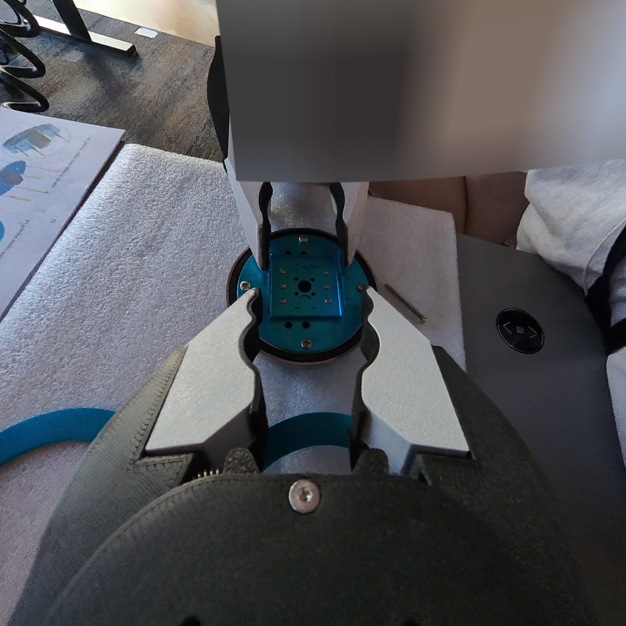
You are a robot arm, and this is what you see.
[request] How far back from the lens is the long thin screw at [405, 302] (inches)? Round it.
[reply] 7 inches
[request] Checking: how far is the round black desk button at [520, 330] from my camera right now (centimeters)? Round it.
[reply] 19 centimeters
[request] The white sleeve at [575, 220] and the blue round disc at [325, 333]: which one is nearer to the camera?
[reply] The blue round disc
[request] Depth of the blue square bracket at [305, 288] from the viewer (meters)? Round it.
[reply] 0.17 meters
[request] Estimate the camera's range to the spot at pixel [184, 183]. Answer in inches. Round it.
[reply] 8 inches
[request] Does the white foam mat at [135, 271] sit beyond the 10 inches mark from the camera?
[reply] No
